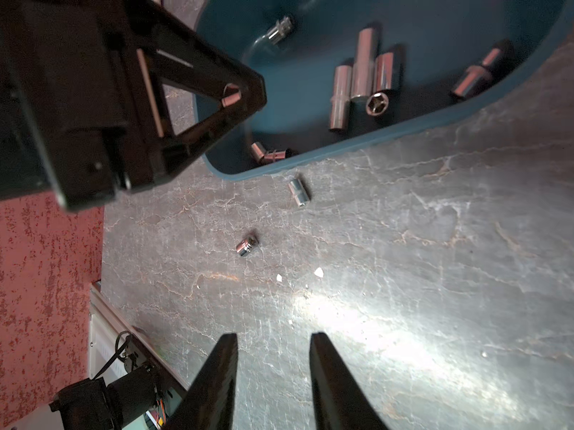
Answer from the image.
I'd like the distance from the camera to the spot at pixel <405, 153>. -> 197 mm
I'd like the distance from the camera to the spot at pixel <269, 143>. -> 260 mm
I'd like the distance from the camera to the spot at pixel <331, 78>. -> 221 mm
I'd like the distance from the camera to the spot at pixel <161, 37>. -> 87 mm
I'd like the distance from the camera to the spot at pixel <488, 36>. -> 165 mm
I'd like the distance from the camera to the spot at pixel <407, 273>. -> 201 mm
